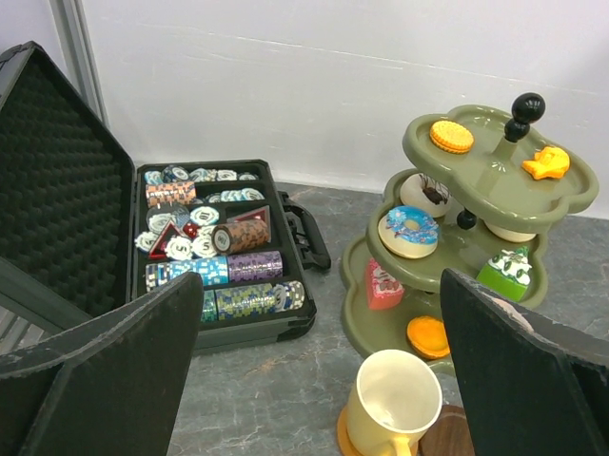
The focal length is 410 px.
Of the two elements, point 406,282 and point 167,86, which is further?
point 167,86

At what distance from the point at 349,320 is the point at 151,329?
1.476 ft

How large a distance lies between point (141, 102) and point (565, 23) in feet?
2.234

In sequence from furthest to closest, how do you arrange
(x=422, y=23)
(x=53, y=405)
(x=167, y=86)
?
(x=167, y=86)
(x=422, y=23)
(x=53, y=405)

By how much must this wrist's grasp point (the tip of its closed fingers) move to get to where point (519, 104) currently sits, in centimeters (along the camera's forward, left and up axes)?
(22.6, -19.6, 13.6)

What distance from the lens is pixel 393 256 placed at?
0.459 metres

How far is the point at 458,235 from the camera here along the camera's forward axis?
0.494 meters

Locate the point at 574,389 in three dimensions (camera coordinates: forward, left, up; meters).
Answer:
(0.067, -0.046, -0.028)

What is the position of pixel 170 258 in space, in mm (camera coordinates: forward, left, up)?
(523, 166, -39)

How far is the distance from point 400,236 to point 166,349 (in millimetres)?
366

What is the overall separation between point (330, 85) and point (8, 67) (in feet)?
1.398

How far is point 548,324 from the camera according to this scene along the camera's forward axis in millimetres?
91

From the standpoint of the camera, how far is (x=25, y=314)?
1.198 feet

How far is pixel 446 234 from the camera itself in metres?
0.492

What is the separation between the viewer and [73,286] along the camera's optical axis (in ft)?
1.408

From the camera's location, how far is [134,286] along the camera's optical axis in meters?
0.485

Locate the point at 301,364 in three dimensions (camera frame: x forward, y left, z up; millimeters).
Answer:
(498, 3, -165)

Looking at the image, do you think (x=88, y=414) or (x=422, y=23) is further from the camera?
(x=422, y=23)

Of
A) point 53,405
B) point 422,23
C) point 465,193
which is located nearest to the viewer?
point 53,405

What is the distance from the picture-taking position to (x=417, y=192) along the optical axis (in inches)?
20.27

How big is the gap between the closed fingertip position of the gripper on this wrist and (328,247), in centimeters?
50.2

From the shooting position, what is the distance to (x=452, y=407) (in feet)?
1.544

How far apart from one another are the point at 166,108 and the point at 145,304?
67.1 cm

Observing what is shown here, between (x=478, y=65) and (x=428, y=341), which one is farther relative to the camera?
(x=478, y=65)

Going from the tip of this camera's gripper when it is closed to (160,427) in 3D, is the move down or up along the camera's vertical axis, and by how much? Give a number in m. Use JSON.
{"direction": "down", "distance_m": 0.035}

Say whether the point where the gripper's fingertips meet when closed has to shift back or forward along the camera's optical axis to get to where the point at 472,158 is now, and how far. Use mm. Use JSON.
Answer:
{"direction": "forward", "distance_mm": 275}

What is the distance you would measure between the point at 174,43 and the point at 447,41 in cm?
41.8
